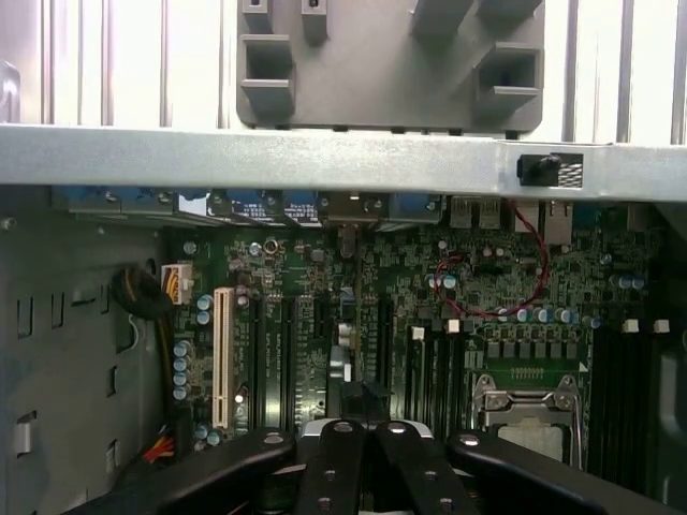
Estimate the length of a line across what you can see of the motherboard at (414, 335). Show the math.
True size ≈ 27.4 cm
Opposite edges: (175, 335), (594, 335)
Apparent size = 594 − 175 = 419 px
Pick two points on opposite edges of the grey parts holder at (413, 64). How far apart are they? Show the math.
True size ≈ 18.0 cm
Opposite edges: (237, 66), (542, 66)
Apparent size = 542 − 237 = 305 px
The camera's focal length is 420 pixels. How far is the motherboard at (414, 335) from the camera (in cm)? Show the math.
Depth = focal length × true size ÷ apparent size = 420 × 27.4 ÷ 419 = 27.5 cm
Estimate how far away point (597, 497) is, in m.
0.08
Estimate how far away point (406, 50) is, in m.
0.29
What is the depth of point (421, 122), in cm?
28.8
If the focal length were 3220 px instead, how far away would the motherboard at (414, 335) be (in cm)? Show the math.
Depth = focal length × true size ÷ apparent size = 3220 × 27.4 ÷ 419 = 210.6 cm
